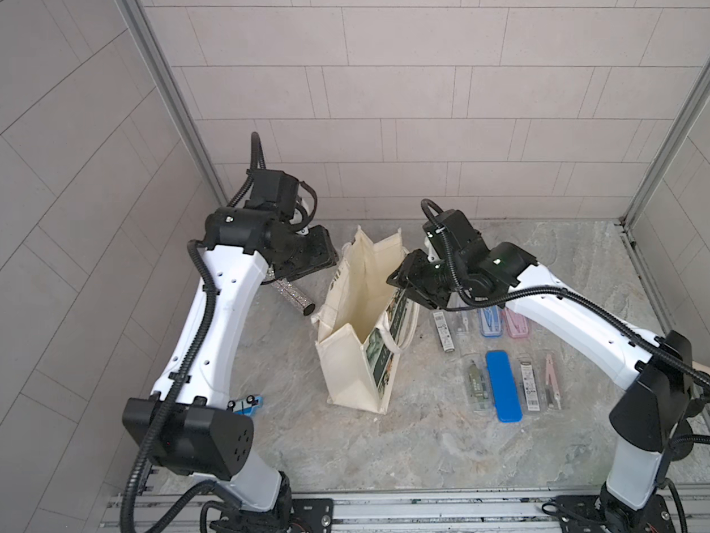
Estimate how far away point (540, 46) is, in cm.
88.2
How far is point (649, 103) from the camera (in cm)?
97.6
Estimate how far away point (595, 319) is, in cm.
50.0
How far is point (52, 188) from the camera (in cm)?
65.6
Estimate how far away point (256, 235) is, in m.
0.49
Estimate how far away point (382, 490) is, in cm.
77.5
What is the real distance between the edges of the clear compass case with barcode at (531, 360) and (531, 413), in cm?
11.0
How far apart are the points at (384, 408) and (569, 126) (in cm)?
79.0
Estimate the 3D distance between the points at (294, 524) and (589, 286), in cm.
83.7
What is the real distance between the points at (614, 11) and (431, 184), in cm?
55.5
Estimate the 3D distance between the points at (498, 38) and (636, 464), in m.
0.80
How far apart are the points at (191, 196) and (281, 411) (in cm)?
57.2
